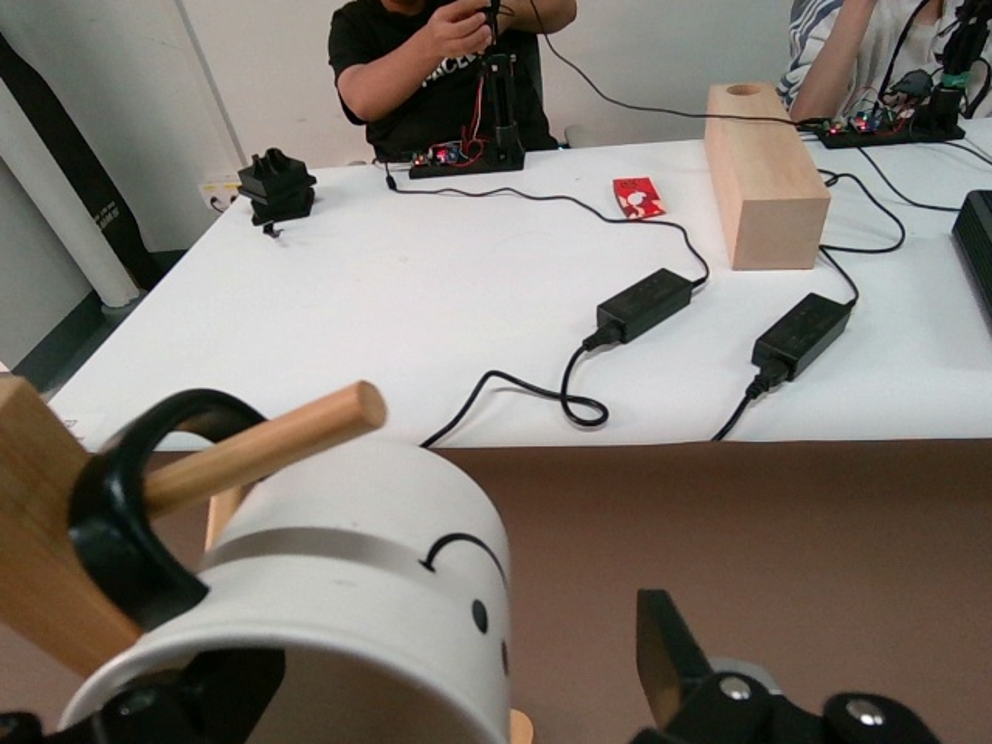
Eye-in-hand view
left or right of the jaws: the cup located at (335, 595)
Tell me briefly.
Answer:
Should be left.
